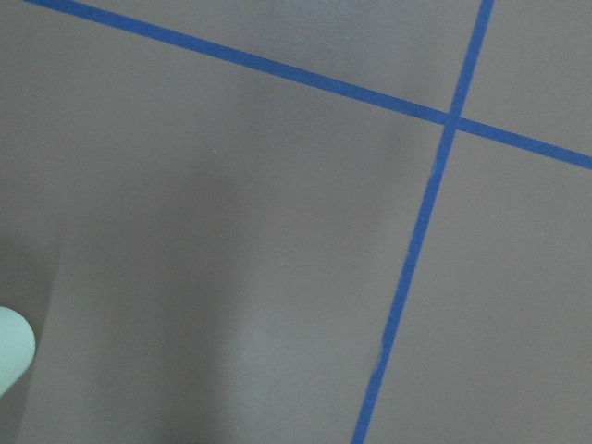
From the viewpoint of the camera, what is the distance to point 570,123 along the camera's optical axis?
341 mm

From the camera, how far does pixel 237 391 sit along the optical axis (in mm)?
327

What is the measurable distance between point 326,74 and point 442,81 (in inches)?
3.59

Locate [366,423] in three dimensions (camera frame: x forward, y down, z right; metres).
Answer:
(0.336, 0.160, 0.056)

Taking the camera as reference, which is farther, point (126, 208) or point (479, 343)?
point (479, 343)

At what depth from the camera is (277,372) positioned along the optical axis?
329 mm

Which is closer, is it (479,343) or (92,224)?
(92,224)

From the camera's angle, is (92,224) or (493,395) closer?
(92,224)

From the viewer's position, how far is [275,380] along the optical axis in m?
0.33

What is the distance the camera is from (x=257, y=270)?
0.32 metres

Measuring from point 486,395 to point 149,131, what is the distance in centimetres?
33.5

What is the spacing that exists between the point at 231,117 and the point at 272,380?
7.97 inches

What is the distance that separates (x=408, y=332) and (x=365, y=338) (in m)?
0.03

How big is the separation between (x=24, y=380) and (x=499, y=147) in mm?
402

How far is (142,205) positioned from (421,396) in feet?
0.86

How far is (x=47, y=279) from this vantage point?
0.31 metres

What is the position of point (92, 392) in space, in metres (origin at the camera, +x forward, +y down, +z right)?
(0.318, 0.129, -0.152)

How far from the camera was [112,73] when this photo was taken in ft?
1.02

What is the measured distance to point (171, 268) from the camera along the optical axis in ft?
1.05

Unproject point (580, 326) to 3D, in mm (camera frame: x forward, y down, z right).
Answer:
(350, 87, 234)

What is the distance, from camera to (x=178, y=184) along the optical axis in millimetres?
317
